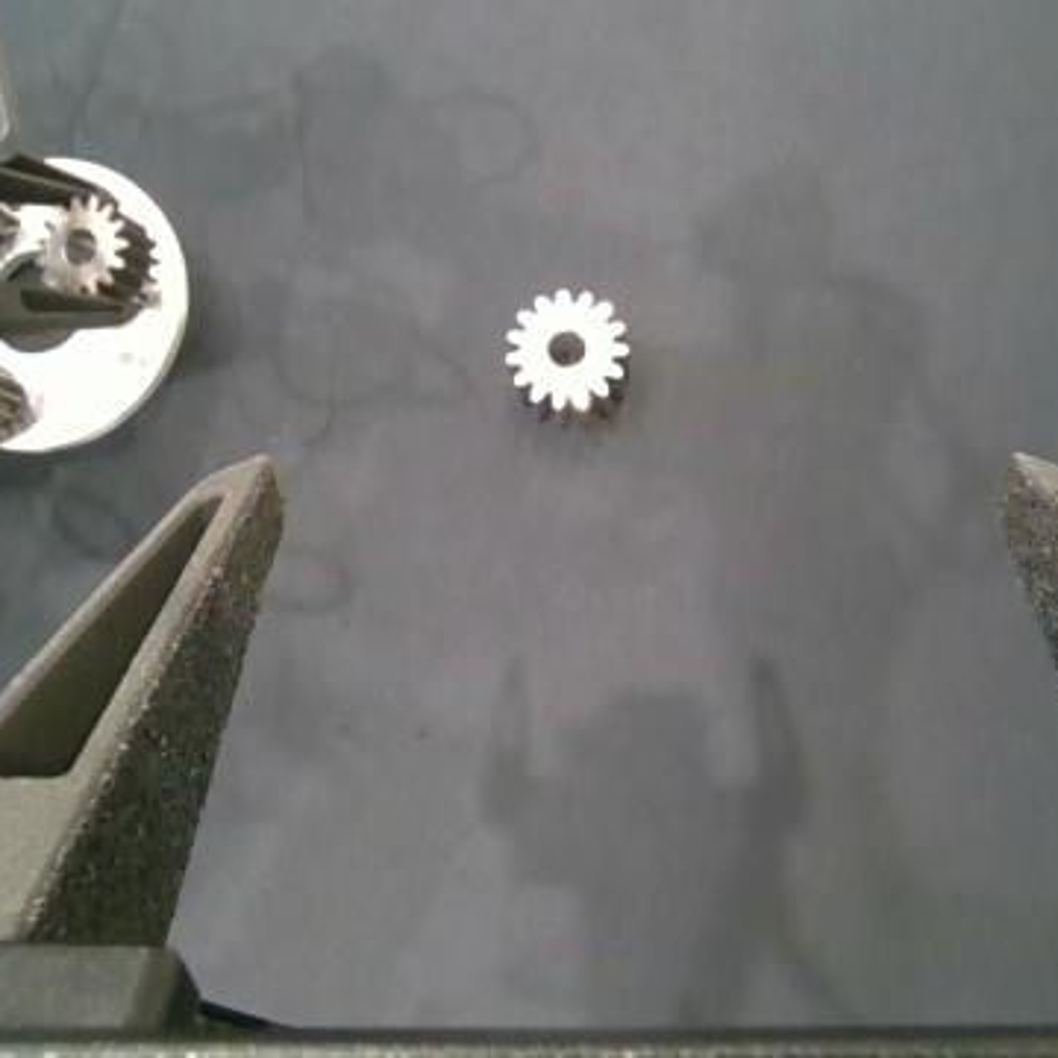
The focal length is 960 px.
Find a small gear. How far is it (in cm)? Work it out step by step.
Position in the image: (568, 357)
Endpoints: (567, 292), (567, 415)
Apparent span = 415 − 292 = 123 px
Actual span ≈ 5.0 cm
Distance from the camera = focal length × actual span ÷ apparent span = 960 × 5.0 ÷ 123 = 39.0 cm
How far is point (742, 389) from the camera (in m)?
0.411
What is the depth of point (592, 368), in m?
0.385
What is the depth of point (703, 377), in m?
0.413
